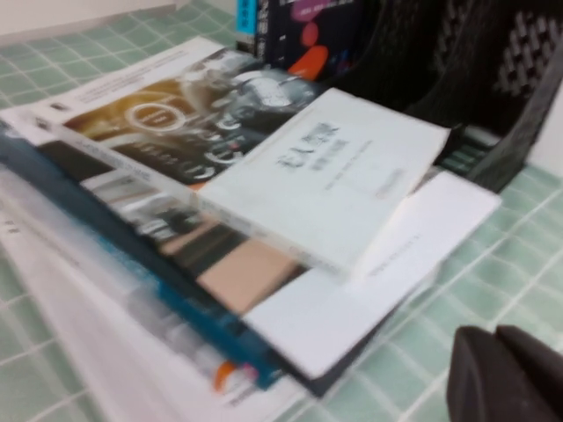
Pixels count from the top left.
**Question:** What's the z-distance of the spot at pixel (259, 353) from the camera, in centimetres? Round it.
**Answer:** Approximately 28cm.

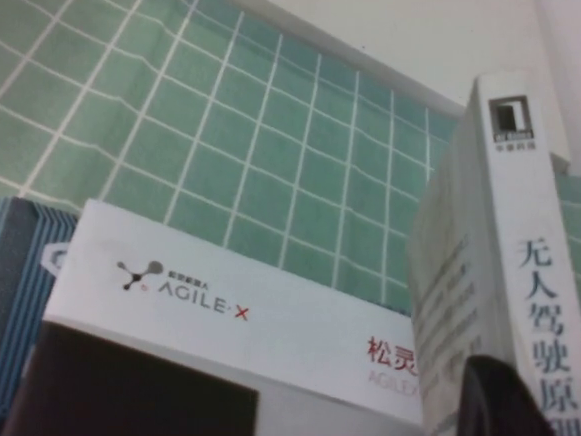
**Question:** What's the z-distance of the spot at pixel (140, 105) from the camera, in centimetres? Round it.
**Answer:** Approximately 45cm.

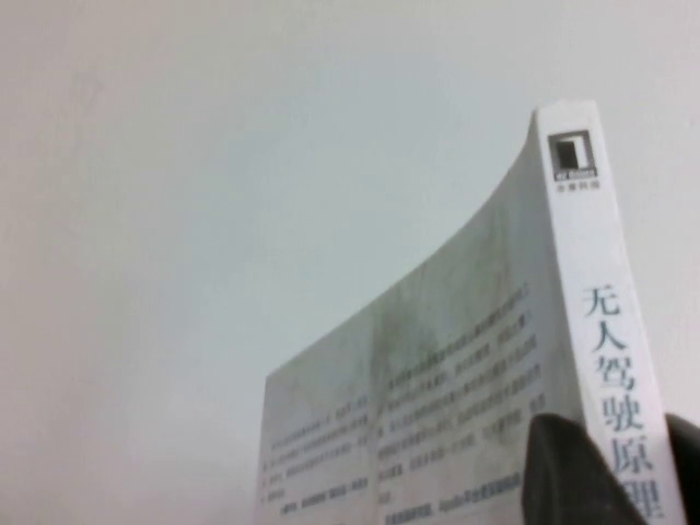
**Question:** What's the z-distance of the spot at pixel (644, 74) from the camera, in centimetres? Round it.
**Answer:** Approximately 40cm.

